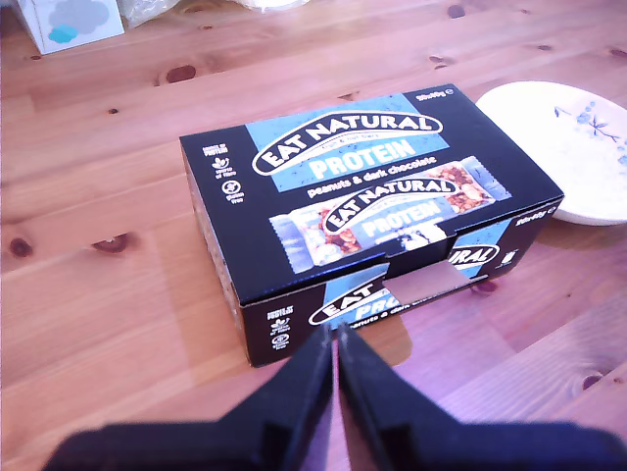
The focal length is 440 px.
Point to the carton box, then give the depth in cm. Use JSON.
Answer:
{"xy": [373, 196], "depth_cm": 29.0}

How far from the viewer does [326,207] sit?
281mm

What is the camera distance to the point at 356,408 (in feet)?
0.31

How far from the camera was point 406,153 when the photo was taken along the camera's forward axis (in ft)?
1.04

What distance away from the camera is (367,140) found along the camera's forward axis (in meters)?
0.32

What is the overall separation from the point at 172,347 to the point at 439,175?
0.22 metres

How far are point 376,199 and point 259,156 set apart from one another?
0.09 meters

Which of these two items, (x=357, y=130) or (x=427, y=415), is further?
(x=357, y=130)

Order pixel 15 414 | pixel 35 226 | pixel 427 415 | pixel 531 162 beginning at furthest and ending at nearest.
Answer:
1. pixel 35 226
2. pixel 531 162
3. pixel 15 414
4. pixel 427 415

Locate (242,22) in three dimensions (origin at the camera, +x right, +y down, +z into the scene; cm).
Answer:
(-10.2, -28.6, 58.4)

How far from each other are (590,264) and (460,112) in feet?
0.57

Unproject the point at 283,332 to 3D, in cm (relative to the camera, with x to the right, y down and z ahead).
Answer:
(-2.3, 5.8, 28.1)

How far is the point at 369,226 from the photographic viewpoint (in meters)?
0.28

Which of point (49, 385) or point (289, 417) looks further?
point (49, 385)

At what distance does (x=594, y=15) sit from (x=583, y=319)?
0.56 m

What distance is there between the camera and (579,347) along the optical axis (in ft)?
1.10

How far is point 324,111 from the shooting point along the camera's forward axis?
0.34 meters

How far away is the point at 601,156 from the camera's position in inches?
18.00
